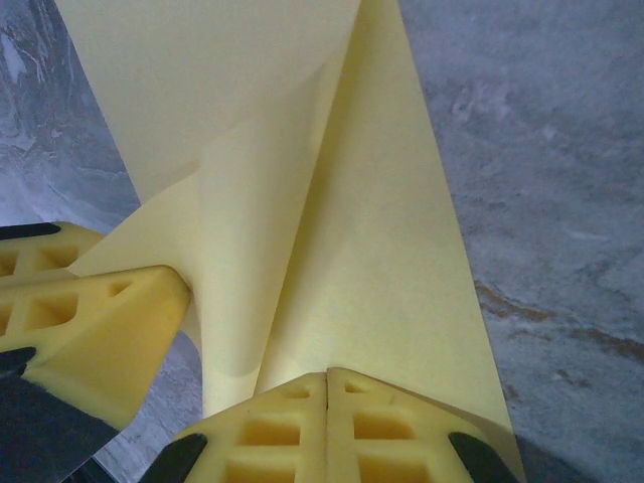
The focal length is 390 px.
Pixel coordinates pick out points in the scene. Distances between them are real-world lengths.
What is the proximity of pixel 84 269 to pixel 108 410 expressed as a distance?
0.04 m

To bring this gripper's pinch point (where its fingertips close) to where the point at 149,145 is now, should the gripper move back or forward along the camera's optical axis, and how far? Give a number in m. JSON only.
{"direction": "forward", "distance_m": 0.020}

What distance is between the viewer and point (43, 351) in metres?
0.08

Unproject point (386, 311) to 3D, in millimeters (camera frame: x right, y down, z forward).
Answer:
(12, 13, 75)

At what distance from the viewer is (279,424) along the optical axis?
0.235ft

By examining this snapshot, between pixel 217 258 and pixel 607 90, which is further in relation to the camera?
pixel 217 258

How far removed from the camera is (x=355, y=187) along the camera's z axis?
0.07m

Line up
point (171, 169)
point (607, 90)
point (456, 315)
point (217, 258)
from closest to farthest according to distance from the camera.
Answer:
point (607, 90) → point (456, 315) → point (217, 258) → point (171, 169)

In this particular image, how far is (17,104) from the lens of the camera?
175 millimetres

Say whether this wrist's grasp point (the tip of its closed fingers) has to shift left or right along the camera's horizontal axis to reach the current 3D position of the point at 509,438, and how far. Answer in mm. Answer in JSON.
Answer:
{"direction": "right", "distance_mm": 31}

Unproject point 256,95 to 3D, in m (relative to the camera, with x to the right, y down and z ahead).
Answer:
(-0.014, -0.030, 0.079)

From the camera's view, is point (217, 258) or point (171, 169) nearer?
point (217, 258)

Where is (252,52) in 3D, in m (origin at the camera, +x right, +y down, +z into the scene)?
(-0.014, -0.037, 0.076)

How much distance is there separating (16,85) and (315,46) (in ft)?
0.55

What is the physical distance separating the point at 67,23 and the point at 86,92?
0.02m

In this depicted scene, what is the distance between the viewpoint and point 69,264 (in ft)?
0.36

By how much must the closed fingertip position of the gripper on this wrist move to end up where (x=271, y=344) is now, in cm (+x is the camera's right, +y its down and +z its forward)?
(-1.5, -0.8, 1.1)

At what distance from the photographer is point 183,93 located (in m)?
0.10

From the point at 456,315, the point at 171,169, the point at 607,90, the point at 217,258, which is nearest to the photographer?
the point at 607,90

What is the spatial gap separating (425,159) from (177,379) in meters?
0.14

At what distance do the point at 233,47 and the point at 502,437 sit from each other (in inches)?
3.52

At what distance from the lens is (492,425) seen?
0.07 metres

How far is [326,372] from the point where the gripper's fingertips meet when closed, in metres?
0.007

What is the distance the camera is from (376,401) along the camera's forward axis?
2.93 inches

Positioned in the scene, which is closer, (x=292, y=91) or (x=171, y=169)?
(x=292, y=91)

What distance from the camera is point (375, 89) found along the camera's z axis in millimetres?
62
